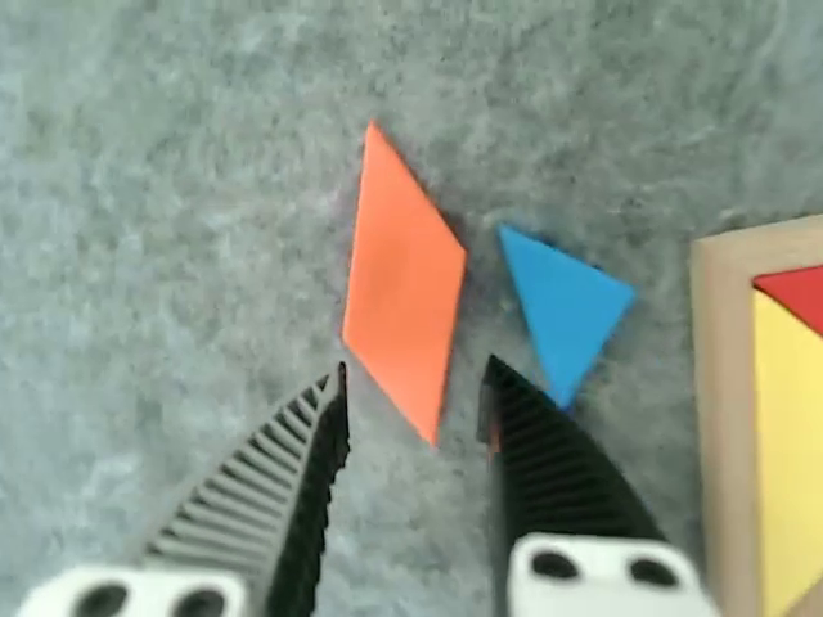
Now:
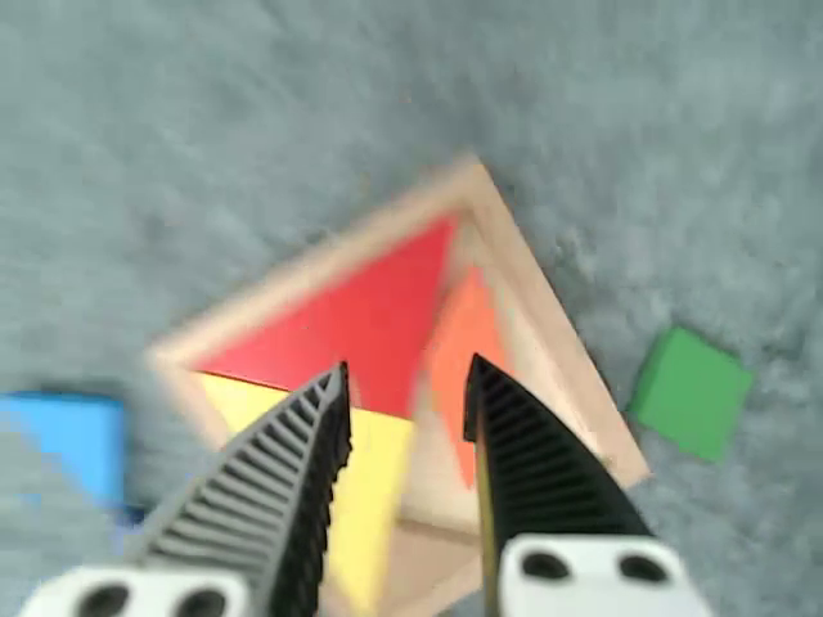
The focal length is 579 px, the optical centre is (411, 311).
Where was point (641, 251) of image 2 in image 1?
out of view
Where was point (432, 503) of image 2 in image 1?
out of view
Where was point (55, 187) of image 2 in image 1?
out of view
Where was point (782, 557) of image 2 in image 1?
out of view
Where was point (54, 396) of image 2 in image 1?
[556, 249]
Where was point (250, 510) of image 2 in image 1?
on the gripper
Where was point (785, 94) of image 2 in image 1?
out of view
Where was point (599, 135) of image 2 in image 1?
out of view
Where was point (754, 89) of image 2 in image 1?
out of view
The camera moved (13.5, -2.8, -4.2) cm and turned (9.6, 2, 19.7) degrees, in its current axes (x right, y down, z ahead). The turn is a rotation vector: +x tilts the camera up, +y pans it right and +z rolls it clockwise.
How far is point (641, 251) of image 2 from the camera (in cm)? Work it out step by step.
In image 1: out of view, so can't triangulate
Estimated depth ≈ 20.3 cm
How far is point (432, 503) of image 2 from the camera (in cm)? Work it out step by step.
In image 1: out of view, so can't triangulate
Estimated depth ≈ 20.0 cm
